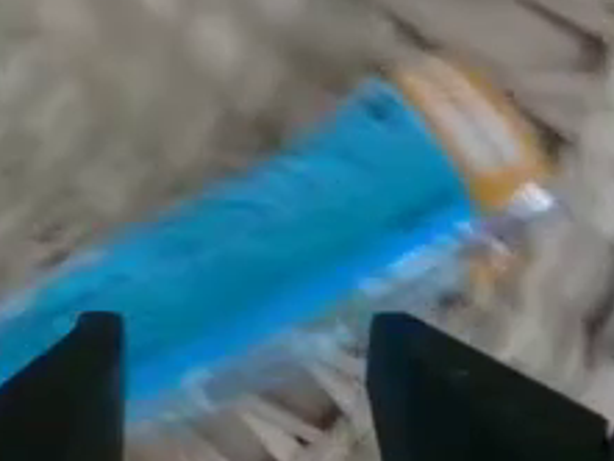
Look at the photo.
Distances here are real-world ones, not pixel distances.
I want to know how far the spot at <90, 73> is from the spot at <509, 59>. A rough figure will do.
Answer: roughly 62 millimetres
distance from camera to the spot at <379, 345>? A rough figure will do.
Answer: roughly 106 millimetres
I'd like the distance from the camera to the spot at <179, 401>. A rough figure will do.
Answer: roughly 122 millimetres
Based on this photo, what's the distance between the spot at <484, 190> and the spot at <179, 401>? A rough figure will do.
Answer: roughly 49 millimetres
